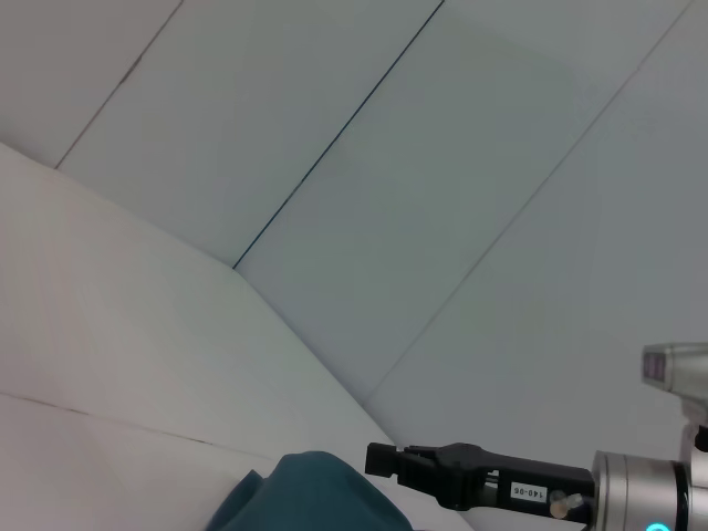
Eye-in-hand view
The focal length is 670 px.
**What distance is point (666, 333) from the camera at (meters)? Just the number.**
0.840

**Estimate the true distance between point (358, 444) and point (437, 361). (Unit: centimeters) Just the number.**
21.7

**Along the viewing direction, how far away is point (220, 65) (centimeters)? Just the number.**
102.9

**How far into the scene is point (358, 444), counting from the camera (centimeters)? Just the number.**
82.8

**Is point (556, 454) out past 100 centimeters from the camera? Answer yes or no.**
No

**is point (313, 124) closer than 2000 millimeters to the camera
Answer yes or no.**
Yes

